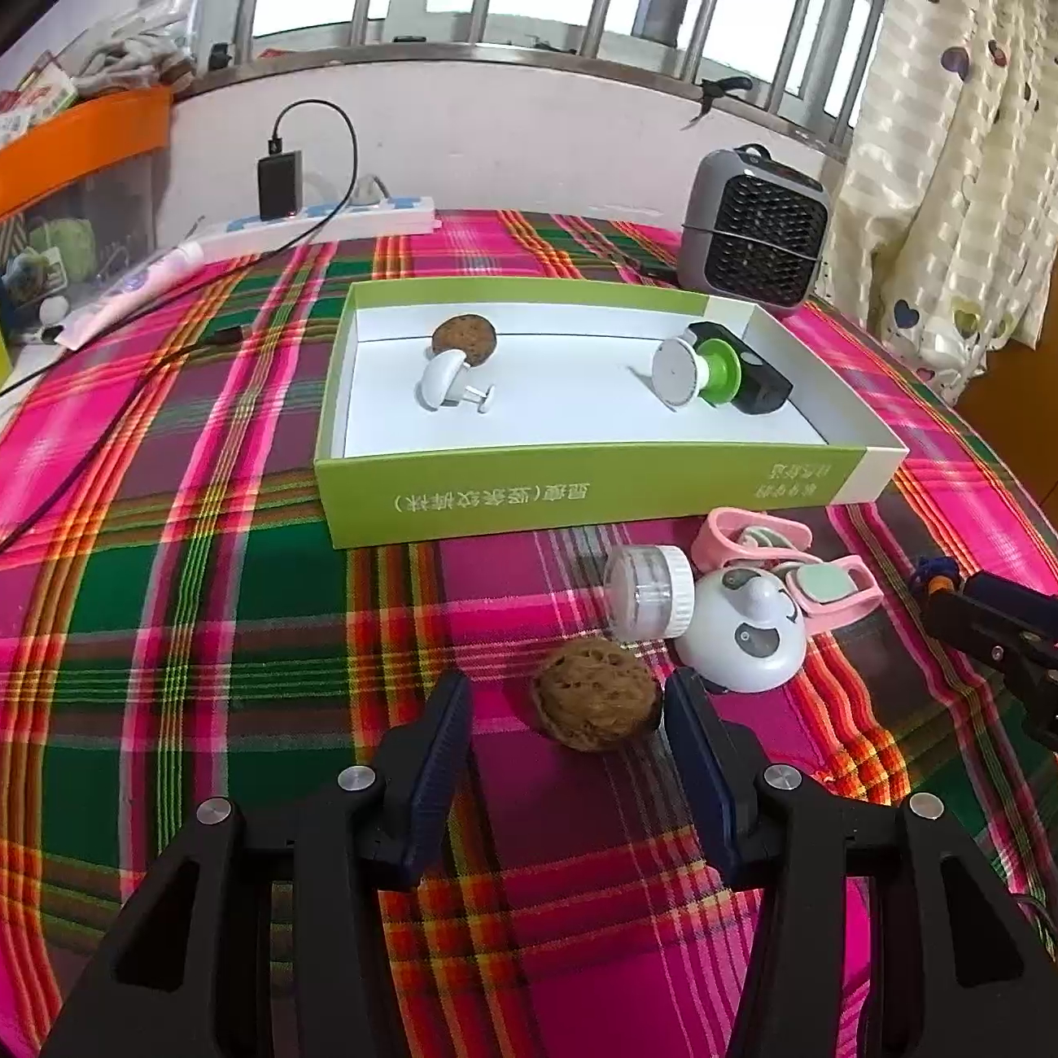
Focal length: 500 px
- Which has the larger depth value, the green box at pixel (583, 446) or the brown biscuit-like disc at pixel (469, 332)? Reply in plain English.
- My answer is the brown biscuit-like disc.
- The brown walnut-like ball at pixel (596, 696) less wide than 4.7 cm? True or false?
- True.
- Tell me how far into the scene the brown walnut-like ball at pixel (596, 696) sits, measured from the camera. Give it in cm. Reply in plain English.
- The camera is 10.7 cm from the brown walnut-like ball at pixel (596, 696).
